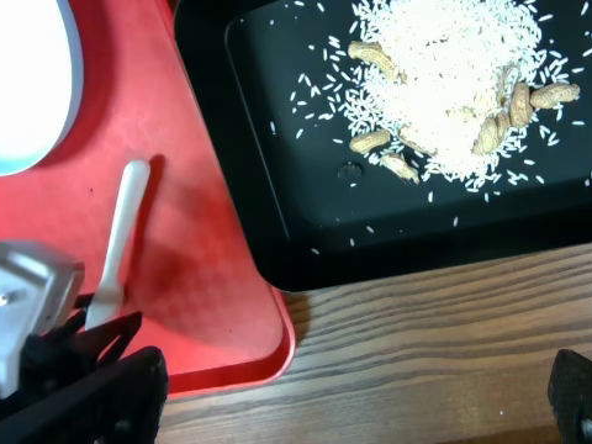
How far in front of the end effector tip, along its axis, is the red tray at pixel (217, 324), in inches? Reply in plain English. For the fingertips to be even with the red tray at pixel (217, 324), the arm must advance 7.4 in.
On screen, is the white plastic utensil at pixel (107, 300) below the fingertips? Nope.
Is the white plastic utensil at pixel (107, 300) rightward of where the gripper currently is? nope
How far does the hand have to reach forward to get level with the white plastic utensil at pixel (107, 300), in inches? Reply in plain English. The along-axis distance from the fingertips to the white plastic utensil at pixel (107, 300) works out to 7.4 in.
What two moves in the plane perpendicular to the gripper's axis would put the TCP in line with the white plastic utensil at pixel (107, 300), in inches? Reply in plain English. The sideways and vertical offset from the gripper's axis to the white plastic utensil at pixel (107, 300) is 7.9 in to the left and 4.7 in down.
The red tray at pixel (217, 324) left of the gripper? yep
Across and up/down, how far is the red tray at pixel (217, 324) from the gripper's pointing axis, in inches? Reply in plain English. In the gripper frame, pointing the fingers straight at the red tray at pixel (217, 324) calls for a shift of 4.5 in to the left and 5.5 in down.
